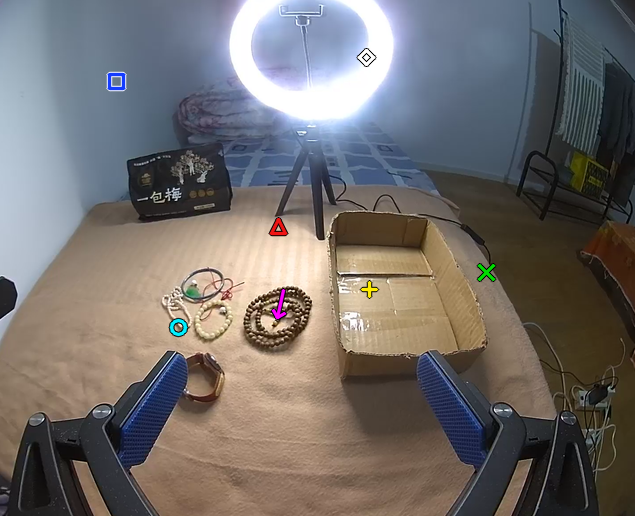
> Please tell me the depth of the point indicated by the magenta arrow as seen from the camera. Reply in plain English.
Approximately 347mm.
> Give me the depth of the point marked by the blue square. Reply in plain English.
Around 588mm.
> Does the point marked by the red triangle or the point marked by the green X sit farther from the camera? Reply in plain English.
the point marked by the red triangle
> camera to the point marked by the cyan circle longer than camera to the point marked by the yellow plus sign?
No.
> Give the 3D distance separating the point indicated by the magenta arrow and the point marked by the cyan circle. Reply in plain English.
I'd say 140mm.
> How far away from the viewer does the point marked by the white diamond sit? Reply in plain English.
The depth is 334mm.
